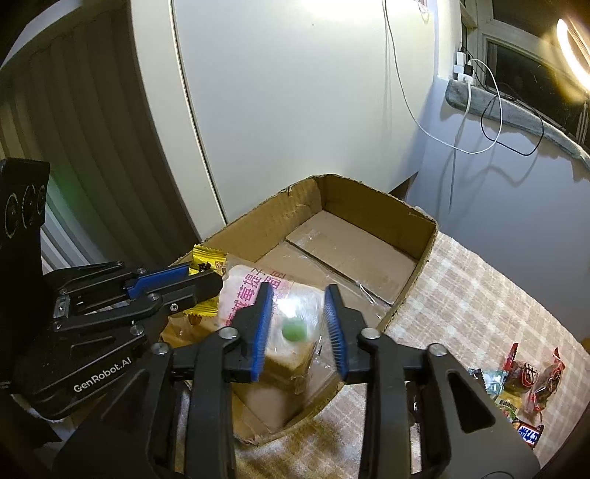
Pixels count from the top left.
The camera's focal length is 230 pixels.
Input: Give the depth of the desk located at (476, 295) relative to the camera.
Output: 201 millimeters
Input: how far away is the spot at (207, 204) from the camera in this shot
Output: 249 millimeters
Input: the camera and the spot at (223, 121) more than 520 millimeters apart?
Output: no
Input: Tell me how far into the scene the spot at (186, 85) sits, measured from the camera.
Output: 167 millimeters
